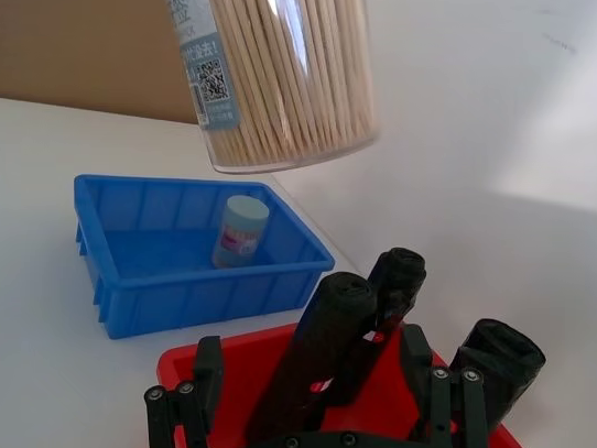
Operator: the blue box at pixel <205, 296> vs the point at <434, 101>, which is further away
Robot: The point at <434, 101>, it's more distant.
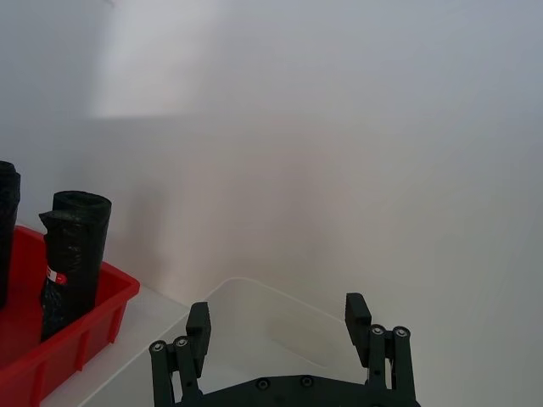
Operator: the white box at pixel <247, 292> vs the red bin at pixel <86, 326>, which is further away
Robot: The white box, it's more distant.
